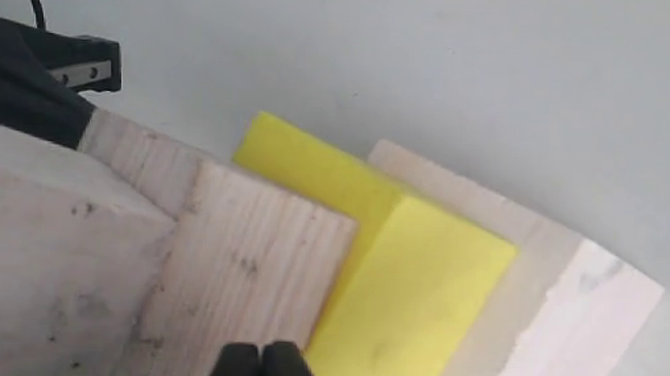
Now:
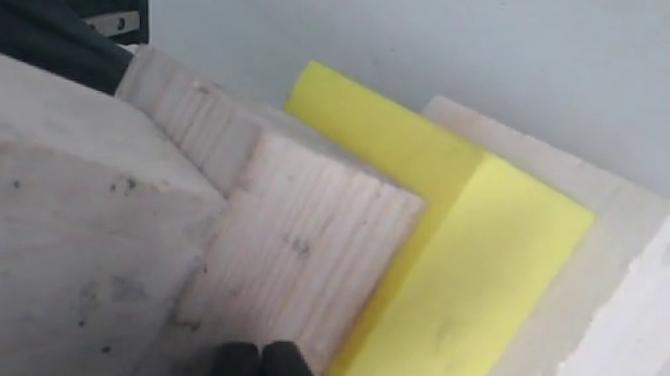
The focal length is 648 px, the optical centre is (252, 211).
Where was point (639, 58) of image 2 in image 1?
[575, 103]
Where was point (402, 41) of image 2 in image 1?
[366, 86]
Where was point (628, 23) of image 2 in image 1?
[565, 71]
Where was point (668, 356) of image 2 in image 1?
out of view
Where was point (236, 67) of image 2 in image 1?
[214, 109]
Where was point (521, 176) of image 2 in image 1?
[439, 212]
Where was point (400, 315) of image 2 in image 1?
[335, 338]
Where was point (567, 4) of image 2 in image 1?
[512, 54]
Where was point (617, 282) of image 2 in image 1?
[537, 308]
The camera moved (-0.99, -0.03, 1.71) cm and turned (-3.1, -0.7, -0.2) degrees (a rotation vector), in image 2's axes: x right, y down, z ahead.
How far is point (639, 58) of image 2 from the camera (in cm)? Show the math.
In image 1: (575, 103)
Lens distortion: small
With the camera's turn undone = (575, 103) rotated by (3.1, 0.7, 0.2) degrees = (589, 67)
Disparity in x = 589 - 639 = -50 px
Pixels from centre = 589 - 252 = 337 px
Depth = (focal length · move right - pixels from centre · move ahead) / disparity = (648 · (-0.99) - 337 · 1.71) / (-50) = (-641.52 - 576.27) / (-50) = -1217.79 / (-50) = 24.4 cm
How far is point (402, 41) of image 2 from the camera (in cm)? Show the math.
In image 1: (366, 86)
Lens distortion: small
With the camera's turn undone = (366, 86) rotated by (3.1, 0.7, 0.2) degrees = (376, 49)
Disparity in x = 376 - 402 = -26 px
Pixels from centre = 376 - 252 = 124 px
Depth = (focal length · move right - pixels from centre · move ahead) / disparity = (648 · (-0.99) - 124 · 1.71) / (-26) = (-641.52 - 212.04) / (-26) = -853.56 / (-26) = 32.8 cm
